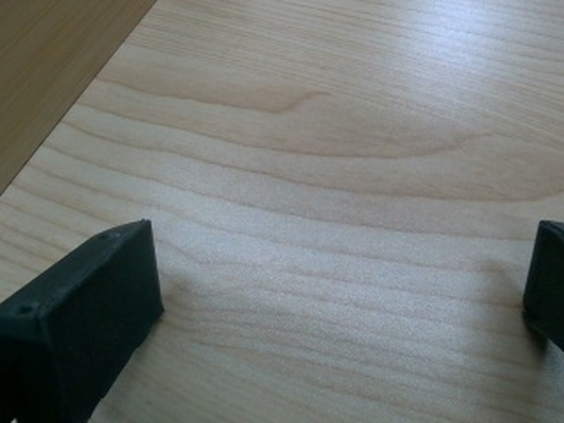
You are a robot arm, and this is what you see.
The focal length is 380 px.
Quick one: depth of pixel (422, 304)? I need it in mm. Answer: 94 millimetres
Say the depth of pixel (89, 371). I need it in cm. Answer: 6.4 centimetres
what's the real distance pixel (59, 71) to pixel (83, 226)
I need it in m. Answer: 0.053 metres
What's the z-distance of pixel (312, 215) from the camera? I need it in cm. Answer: 10.7 centimetres
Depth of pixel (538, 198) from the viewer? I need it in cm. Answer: 10.5 centimetres
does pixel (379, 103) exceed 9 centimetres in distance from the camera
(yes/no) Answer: yes
